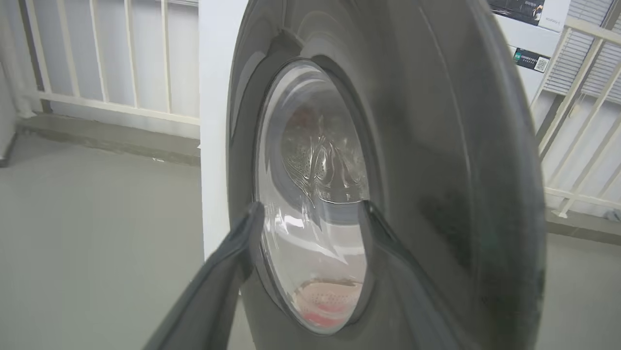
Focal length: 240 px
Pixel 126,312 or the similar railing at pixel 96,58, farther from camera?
My answer is the similar railing at pixel 96,58.
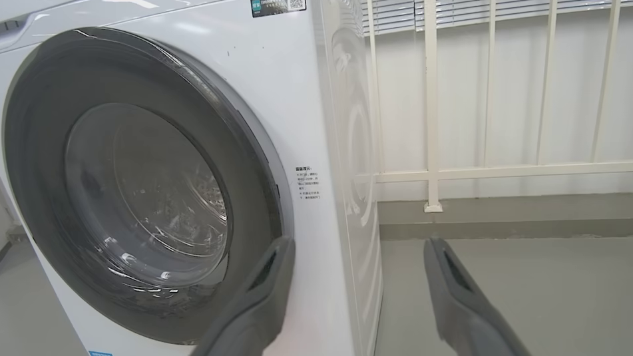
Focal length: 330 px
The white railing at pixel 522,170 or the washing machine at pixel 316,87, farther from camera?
My answer is the white railing.
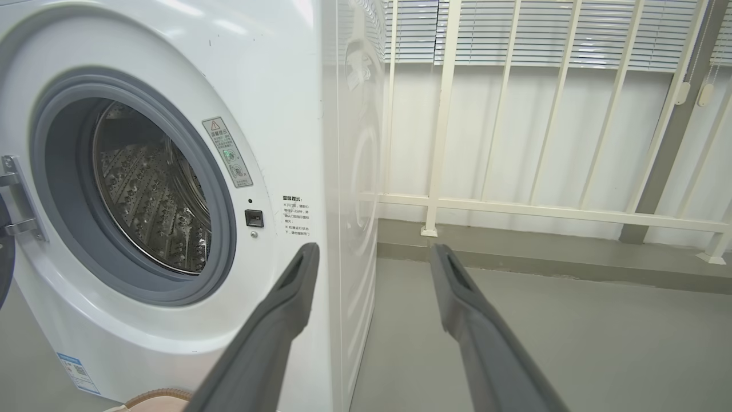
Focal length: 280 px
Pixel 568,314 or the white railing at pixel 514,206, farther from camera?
My answer is the white railing at pixel 514,206.
